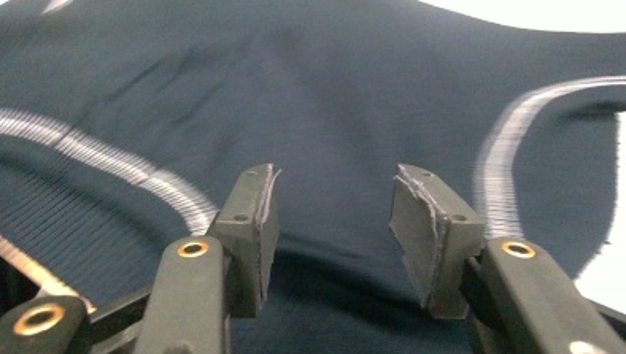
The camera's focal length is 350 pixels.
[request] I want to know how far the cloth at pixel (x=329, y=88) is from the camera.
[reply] roughly 24.1 cm
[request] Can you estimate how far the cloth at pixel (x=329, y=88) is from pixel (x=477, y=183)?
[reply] roughly 11.4 cm
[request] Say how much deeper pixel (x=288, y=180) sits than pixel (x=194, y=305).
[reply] roughly 12.9 cm
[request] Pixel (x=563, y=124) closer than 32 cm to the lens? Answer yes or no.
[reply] yes
